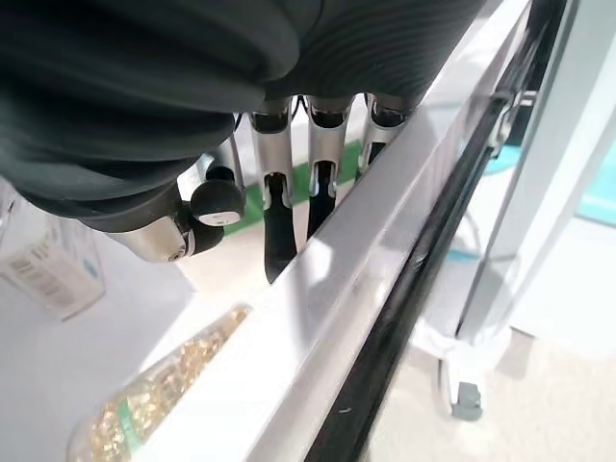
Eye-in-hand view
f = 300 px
The camera sees point (580, 153) at a depth of 10.4 in.
Of point (500, 192) and point (393, 422), the one nearer the lens is point (500, 192).
The picture puts point (540, 169) at a depth of 10.7 in.
The distance from the camera to point (533, 116) is 9.1 in.
The direct distance between point (393, 422) and point (500, 192) works out to 19.7 in.
